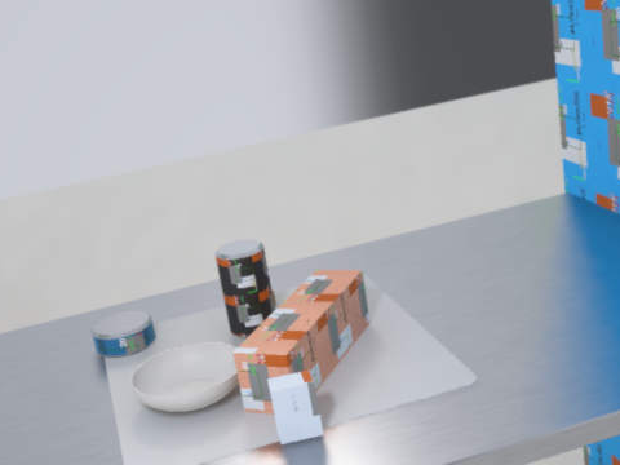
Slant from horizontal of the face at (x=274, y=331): 0 degrees
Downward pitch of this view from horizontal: 18 degrees
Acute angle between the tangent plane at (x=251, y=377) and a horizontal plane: 90 degrees
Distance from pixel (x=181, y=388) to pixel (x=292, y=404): 21 centimetres
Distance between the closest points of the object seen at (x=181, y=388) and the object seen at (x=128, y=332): 11 centimetres
